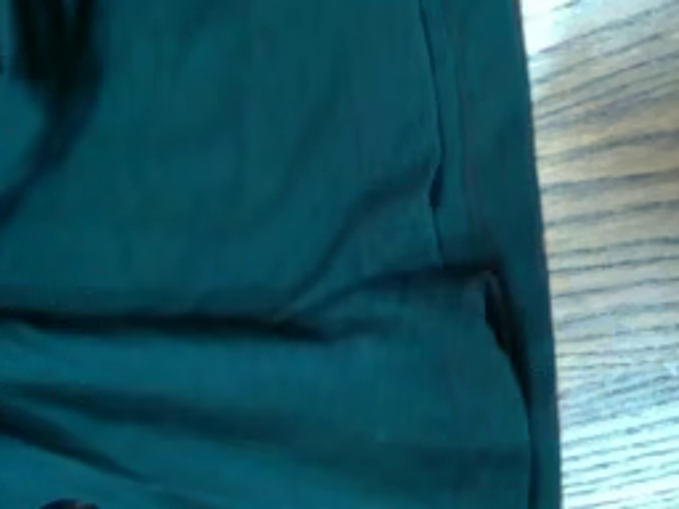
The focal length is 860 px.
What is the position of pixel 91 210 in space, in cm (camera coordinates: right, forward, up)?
(-7.5, 27.5, 1.4)

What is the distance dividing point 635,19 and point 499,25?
0.106ft

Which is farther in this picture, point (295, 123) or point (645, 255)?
point (295, 123)

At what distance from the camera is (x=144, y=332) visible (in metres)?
0.283

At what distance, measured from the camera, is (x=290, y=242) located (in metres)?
0.253

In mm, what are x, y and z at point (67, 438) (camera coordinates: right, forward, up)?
(-92, 309, -63)

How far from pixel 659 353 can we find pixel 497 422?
1.99 inches

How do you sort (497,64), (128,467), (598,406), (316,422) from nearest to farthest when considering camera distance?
1. (497,64)
2. (598,406)
3. (316,422)
4. (128,467)

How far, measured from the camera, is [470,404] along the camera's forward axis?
247 mm

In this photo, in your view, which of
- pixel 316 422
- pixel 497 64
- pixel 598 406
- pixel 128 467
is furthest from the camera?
pixel 128 467

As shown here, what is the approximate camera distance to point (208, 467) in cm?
29.0

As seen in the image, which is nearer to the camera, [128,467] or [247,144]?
[247,144]

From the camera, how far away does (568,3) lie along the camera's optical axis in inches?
7.92

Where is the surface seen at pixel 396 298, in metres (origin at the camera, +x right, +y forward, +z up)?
(0.017, 0.245, -0.012)

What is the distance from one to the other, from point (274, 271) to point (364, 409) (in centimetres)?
4.9

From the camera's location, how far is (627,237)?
0.216 metres

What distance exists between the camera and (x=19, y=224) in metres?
0.286

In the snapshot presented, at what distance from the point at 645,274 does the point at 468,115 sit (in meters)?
0.062

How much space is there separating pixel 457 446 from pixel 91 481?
0.136 metres

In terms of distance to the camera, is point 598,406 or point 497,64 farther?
point 598,406

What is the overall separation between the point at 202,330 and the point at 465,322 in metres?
0.085

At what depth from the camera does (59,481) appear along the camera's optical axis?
317mm

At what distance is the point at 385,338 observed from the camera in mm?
251
